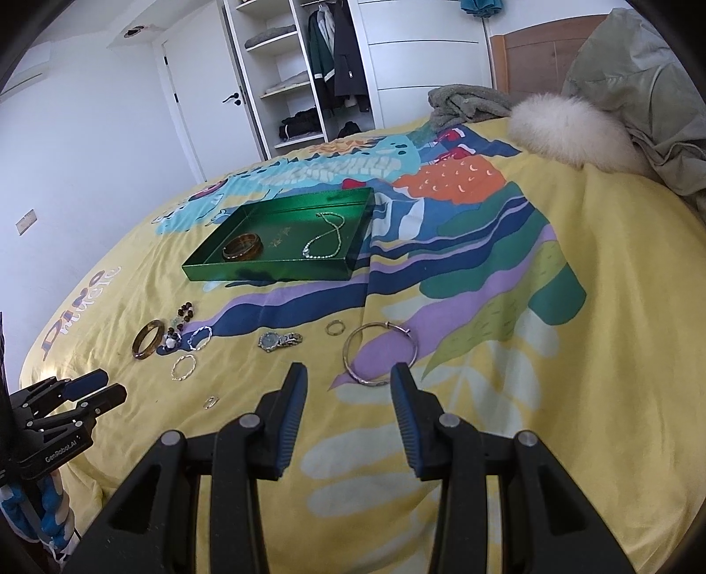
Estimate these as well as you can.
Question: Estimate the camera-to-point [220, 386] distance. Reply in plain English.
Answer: Roughly 0.256 m from the viewpoint.

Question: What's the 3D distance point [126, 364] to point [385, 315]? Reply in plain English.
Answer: approx 0.397 m

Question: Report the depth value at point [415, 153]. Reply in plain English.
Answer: About 0.680 m from the camera.

